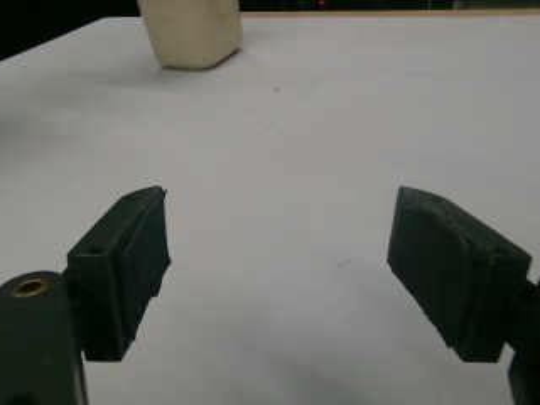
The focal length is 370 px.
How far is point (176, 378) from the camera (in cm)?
13.5
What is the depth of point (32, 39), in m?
0.73
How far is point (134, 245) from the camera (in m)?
0.08
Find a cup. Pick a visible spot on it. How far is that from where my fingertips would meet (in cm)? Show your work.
Where the fingertips would meet: at (278, 223), depth ≈ 11.2 cm
Cup: at (193, 32), depth ≈ 34.7 cm
Forward = object depth - fingertip depth = 34.7 - 11.2 = 23.5 cm
Right of the fingertips ≈ -6.2 cm
Down from the fingertips ≈ -16.7 cm
Distance = sqrt(forward^2 + right^2 + down^2) = sqrt(23.5^2 + (-6.2)^2 + (-16.7)^2) = 29.5 cm
